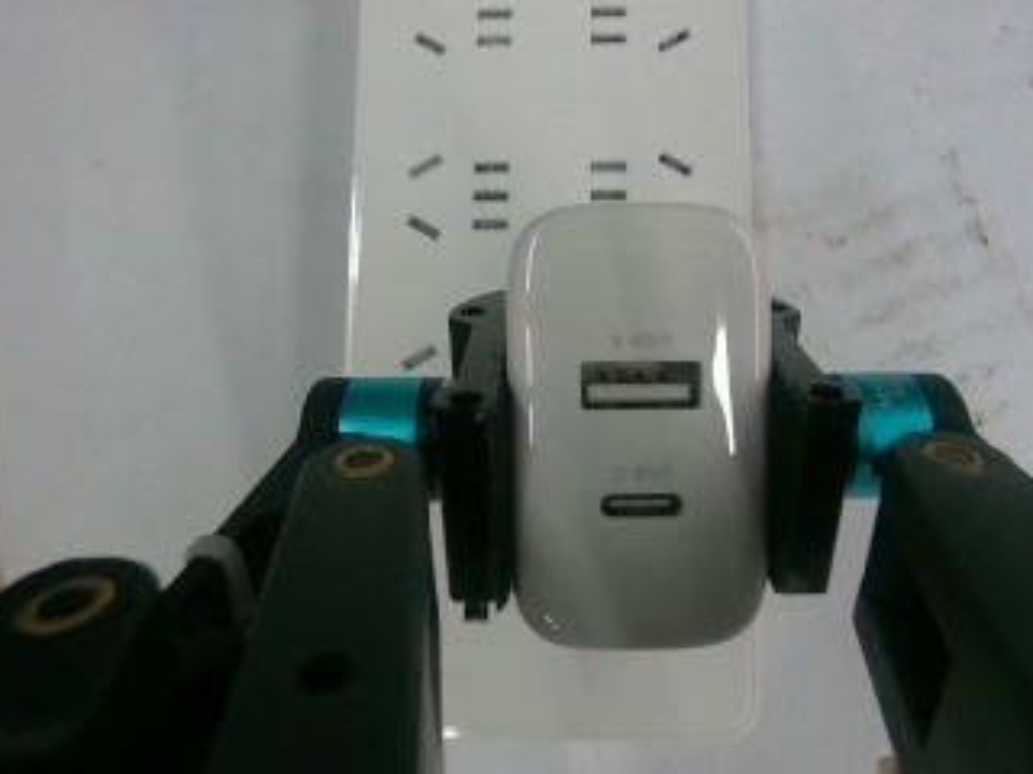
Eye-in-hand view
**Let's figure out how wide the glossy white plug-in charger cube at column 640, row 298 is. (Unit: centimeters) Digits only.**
3.3

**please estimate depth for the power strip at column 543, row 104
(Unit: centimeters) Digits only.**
15.3

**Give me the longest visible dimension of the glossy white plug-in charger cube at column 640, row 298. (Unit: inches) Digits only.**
2.3

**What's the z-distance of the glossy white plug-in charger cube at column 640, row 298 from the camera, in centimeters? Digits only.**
9.2

